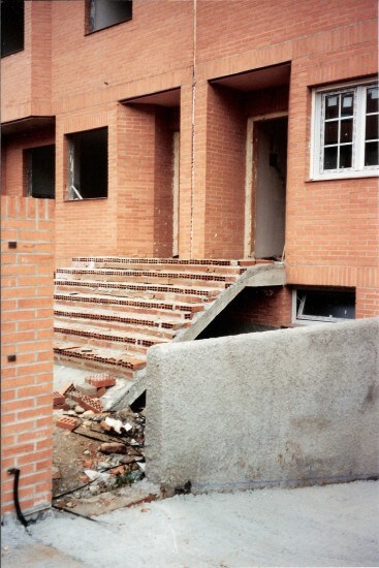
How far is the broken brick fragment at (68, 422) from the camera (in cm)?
547.3
